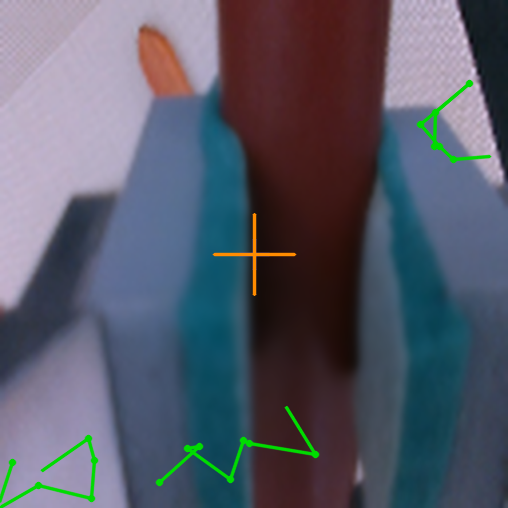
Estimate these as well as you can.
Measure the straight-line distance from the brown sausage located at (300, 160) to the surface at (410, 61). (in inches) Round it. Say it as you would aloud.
nine inches
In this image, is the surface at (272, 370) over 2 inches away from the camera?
yes
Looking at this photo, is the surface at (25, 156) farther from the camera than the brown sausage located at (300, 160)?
yes
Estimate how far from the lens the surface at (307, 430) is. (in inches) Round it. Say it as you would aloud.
three inches
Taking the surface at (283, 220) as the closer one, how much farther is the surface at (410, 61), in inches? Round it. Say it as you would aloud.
eight inches
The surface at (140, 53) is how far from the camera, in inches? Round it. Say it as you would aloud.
eleven inches
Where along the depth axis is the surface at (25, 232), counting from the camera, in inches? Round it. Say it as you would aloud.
twelve inches
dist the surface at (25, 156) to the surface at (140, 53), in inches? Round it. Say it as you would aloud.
four inches
